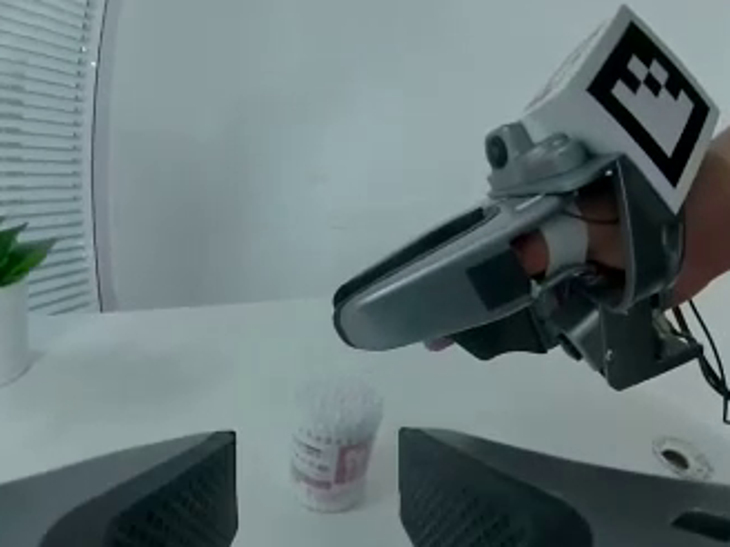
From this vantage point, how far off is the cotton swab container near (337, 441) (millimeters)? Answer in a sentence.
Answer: From the viewpoint of this photo, the cotton swab container near (337, 441) is 156 mm away.
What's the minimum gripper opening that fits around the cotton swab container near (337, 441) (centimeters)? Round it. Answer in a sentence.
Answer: The estimated width of the cotton swab container near (337, 441) is 4 cm.
